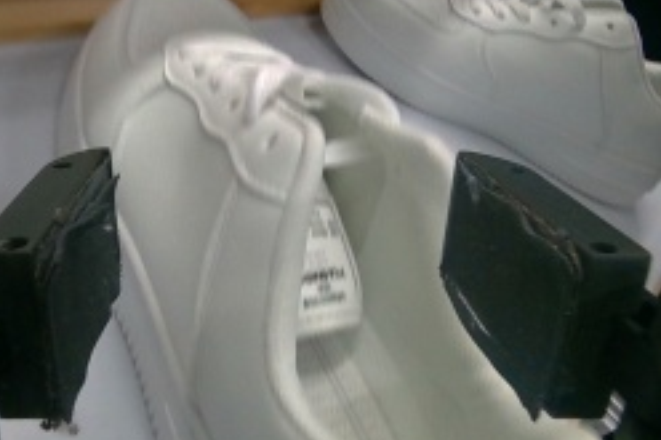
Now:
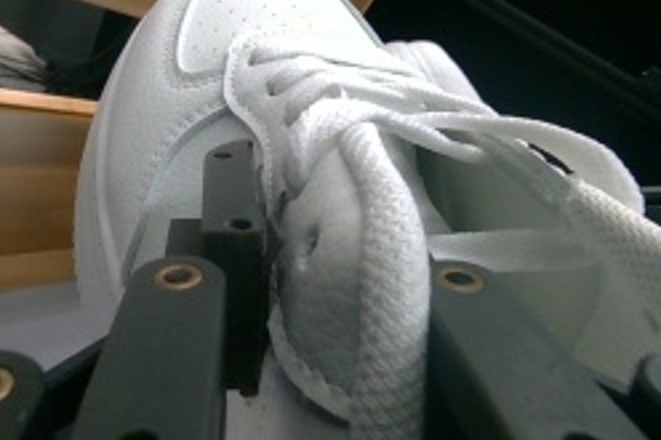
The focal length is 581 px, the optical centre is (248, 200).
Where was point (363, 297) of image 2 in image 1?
moved
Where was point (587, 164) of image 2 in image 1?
moved
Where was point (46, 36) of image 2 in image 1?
out of view
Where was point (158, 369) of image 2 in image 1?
on the gripper
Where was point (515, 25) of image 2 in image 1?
out of view
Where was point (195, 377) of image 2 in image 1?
on the gripper
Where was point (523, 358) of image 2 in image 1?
on the gripper
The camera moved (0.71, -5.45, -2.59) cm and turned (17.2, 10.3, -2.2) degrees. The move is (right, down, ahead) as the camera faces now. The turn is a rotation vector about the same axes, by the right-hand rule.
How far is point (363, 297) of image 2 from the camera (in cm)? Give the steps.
In image 1: it moved, so can't triangulate
Depth by eye ≈ 8.0 cm
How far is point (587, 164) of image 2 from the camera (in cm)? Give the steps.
In image 1: it moved, so can't triangulate
Depth by eye ≈ 11.5 cm
